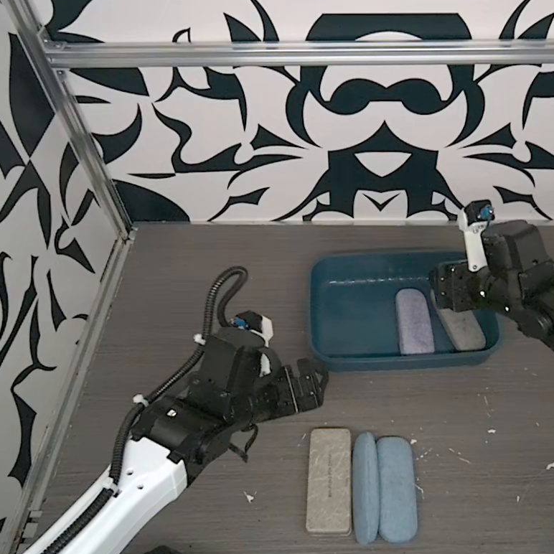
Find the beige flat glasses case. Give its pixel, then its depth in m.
(329, 481), 0.839 m
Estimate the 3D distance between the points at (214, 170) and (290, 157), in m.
0.167
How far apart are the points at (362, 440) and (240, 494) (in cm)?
20.9
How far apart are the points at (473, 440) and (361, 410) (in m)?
0.196
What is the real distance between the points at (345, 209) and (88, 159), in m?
0.541
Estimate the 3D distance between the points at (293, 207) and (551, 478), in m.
0.768
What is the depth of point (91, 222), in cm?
113.0
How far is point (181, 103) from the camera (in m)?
1.038
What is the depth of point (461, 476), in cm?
88.2
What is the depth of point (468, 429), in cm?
93.1
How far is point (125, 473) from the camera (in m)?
0.504
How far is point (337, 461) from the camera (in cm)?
86.0
